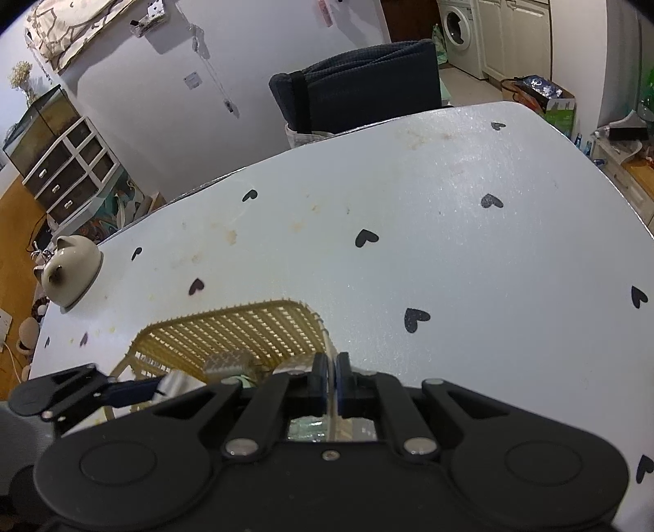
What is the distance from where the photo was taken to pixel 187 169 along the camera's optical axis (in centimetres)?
110.7

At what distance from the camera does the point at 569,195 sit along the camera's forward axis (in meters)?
0.289

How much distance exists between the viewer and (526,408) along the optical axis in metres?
0.199

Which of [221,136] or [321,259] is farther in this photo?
[221,136]

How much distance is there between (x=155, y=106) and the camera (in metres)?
0.854

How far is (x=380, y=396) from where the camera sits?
0.080 meters

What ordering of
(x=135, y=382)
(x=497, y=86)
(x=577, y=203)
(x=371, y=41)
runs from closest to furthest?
(x=135, y=382) < (x=577, y=203) < (x=371, y=41) < (x=497, y=86)

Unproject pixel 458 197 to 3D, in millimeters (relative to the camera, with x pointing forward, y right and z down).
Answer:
(339, 153, -107)

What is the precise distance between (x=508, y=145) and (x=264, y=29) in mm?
864

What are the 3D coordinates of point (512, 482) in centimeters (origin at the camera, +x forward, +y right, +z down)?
(3.9, 3.3, 3.6)

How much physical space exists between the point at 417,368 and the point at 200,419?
218 millimetres

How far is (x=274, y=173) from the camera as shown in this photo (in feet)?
1.577

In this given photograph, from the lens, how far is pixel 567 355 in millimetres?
207

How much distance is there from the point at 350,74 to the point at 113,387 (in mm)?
656

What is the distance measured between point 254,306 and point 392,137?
1.230 ft

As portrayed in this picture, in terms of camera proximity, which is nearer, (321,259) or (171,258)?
(321,259)

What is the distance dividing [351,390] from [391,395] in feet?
0.056

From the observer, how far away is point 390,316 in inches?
11.25

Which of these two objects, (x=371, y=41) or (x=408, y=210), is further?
(x=371, y=41)

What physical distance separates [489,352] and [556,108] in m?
1.595

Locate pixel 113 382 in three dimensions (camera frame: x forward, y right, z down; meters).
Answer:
(0.171, -0.160, 0.071)

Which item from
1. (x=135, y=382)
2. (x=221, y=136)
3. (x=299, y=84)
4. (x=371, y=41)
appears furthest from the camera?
(x=221, y=136)

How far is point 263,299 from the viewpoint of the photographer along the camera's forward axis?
34.3cm
